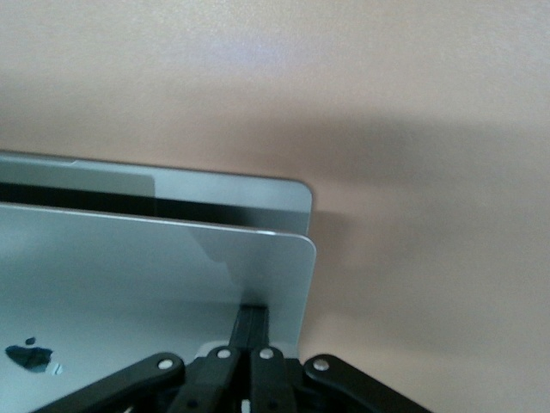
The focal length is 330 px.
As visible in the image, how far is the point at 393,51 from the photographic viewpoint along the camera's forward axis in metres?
0.160

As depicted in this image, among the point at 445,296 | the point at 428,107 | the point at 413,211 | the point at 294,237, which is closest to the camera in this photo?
the point at 294,237

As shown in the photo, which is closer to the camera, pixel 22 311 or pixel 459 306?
pixel 22 311

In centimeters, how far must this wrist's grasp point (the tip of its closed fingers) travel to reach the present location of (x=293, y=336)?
2.1

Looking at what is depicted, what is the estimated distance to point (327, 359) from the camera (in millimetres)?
110

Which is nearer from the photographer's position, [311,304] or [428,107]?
[428,107]

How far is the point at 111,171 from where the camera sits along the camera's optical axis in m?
0.176

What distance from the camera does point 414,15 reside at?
0.154 metres

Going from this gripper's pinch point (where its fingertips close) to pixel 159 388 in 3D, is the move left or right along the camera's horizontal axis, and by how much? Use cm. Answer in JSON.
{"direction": "left", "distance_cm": 2.6}

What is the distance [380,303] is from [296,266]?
3.60 inches

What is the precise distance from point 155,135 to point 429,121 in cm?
14.4

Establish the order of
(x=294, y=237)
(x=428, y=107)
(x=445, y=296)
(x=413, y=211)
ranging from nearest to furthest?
1. (x=294, y=237)
2. (x=428, y=107)
3. (x=413, y=211)
4. (x=445, y=296)

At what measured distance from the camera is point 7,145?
0.179 metres

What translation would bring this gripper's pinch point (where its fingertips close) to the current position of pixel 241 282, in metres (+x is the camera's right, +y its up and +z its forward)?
(-0.006, 0.025, -0.009)

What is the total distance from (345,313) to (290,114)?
131 mm

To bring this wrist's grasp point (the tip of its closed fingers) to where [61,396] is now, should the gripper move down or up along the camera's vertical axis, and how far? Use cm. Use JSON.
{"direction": "down", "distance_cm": 4.8}

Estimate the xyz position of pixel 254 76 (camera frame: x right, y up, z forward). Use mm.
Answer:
(-11, 65, 165)

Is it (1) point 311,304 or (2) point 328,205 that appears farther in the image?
(1) point 311,304

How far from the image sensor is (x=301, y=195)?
180 millimetres

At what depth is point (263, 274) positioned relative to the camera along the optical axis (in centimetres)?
15.3

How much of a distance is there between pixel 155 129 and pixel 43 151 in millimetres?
64

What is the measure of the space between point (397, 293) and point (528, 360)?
11.3 cm

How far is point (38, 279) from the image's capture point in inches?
6.14

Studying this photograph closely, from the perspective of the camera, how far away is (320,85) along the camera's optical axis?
166 millimetres

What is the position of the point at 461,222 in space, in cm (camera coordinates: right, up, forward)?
(10.7, -0.8, 19.2)

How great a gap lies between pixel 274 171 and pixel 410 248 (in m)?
0.094

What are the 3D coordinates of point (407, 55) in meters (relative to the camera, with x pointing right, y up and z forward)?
(0.063, 0.074, 0.160)
